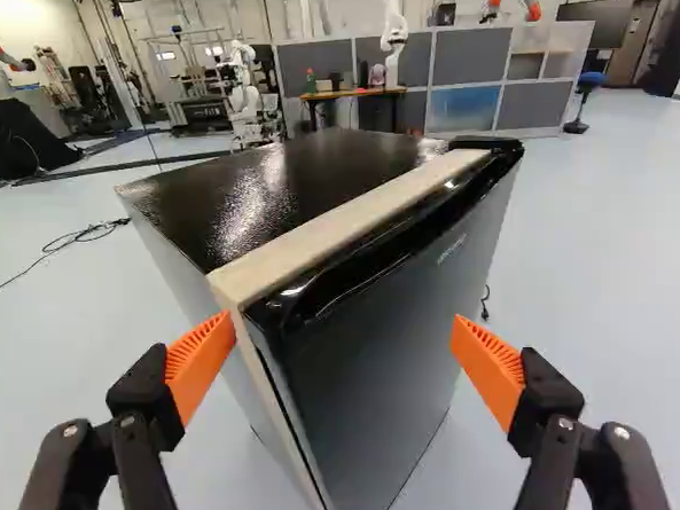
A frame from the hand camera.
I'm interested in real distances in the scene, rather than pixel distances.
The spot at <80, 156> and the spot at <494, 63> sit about 6.09 metres from each other.
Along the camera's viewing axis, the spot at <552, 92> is 3.19 metres out.
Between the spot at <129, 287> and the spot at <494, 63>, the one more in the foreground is the spot at <129, 287>.
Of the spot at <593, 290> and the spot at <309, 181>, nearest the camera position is the spot at <309, 181>.
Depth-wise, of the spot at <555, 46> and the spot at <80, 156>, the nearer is the spot at <555, 46>.
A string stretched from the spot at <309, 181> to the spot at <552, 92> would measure 4.26 metres.
